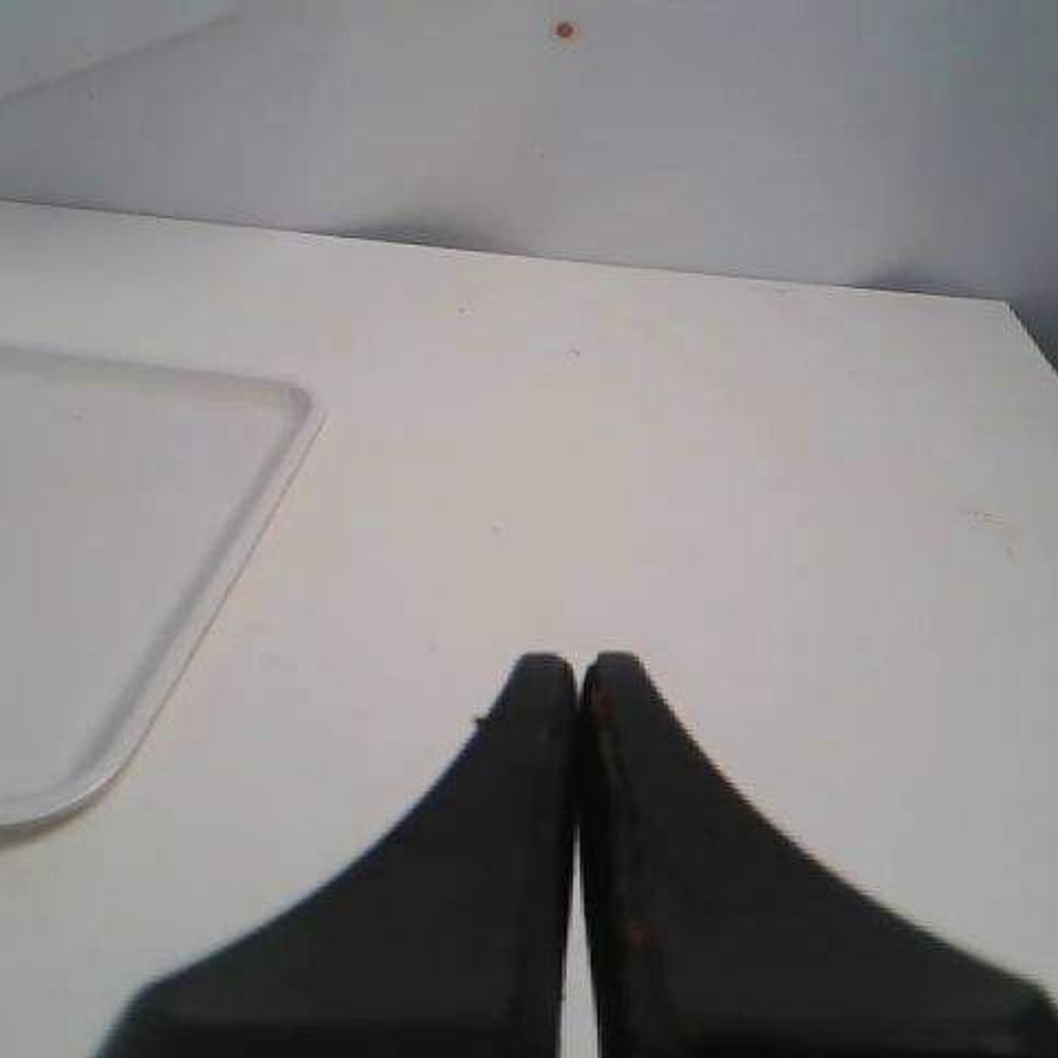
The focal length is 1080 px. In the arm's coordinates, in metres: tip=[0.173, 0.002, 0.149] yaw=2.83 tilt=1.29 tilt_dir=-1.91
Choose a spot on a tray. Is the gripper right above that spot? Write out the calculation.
Tray: pixel (56, 554)
Where the gripper would land: below the picture
Error right in the picture ≈ -0.170 m
Error up in the picture ≈ 0.238 m
Picture right, in the arm's axes = (cos(yaw), sin(yaw)) = (cos(2.83), sin(2.83)) = (-0.952, 0.307)
Picture up, in the arm's axes = (-sin(yaw), cos(yaw)) = (-0.307, -0.952)
Move = error right · picture right + error up · picture up = -0.170 · (-0.952, 0.307) + 0.238 · (-0.307, -0.952) = (0.089, -0.279) m
Goal = tip + move = (0.173, 0.002) + (0.089, -0.279) = (0.262, -0.277) m
Distance to move = √(0.089² + (-0.279)²) = 0.293 m
Lined up (within 0.02 m)? 0.293 ≥ 0.02, so no
